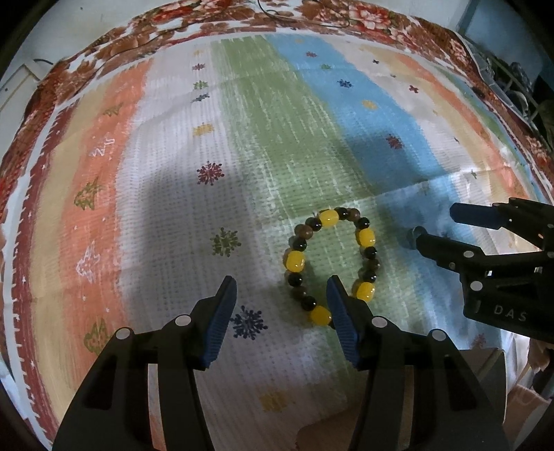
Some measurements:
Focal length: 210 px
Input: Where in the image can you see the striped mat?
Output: [262, 138]
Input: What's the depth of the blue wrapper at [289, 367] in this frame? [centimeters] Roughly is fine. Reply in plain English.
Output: The camera can't see the blue wrapper from here.
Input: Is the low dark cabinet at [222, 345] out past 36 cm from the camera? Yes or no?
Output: The camera can't see the low dark cabinet from here.
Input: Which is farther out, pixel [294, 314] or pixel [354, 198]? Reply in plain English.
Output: Between pixel [294, 314] and pixel [354, 198], the more distant from the lens is pixel [354, 198].
